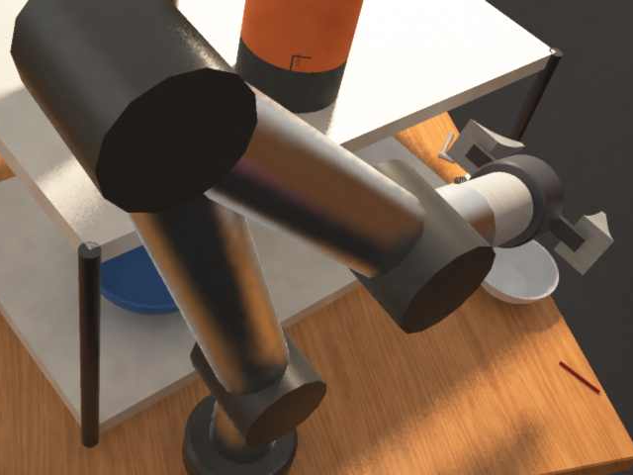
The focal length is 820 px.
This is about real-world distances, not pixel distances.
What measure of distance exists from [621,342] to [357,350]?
1.44m

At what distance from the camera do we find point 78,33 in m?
0.31

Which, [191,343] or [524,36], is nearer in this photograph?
[191,343]

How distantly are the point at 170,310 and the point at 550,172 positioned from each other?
344 millimetres

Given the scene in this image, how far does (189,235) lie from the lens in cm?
39.1

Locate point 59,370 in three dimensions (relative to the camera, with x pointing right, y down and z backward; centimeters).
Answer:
(-22.0, 11.4, -70.5)

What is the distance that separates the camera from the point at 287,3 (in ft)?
1.90

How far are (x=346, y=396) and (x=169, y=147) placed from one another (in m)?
0.49

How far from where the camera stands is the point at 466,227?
0.47m

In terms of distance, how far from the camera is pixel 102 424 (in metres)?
0.68

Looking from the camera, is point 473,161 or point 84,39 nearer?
point 84,39

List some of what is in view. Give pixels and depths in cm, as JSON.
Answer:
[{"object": "bowl", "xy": [522, 274], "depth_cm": 91.4}]

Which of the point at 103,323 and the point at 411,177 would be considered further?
the point at 103,323

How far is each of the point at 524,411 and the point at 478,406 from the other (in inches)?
1.88

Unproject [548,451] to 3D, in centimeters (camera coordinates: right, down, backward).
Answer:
(21.9, 20.2, -76.7)

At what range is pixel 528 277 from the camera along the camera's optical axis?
0.91m

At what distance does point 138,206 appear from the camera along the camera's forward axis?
33.3cm

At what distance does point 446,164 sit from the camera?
3.368 ft
